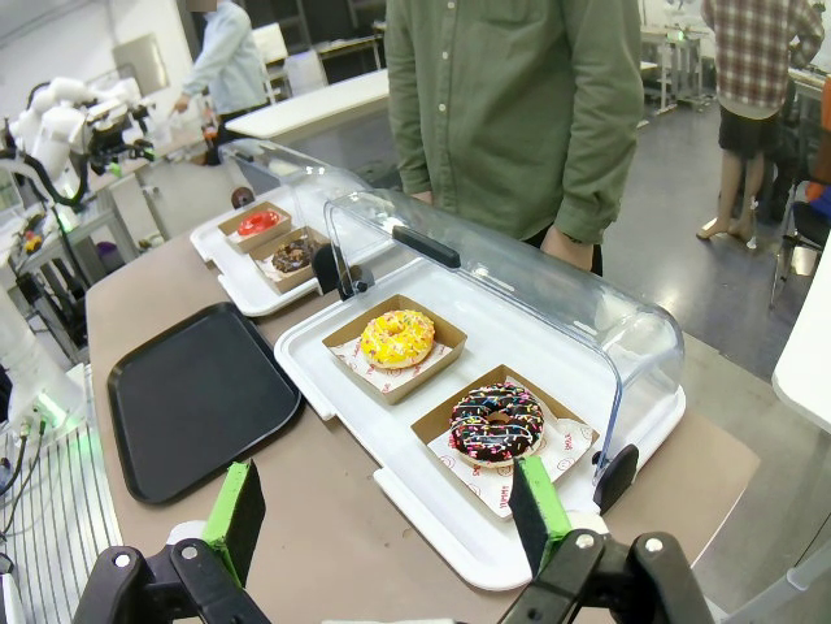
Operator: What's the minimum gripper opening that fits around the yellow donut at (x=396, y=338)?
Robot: 9.1 centimetres
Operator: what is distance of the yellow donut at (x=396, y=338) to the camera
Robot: 56.8 centimetres
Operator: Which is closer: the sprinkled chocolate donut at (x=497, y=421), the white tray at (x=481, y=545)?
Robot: The white tray
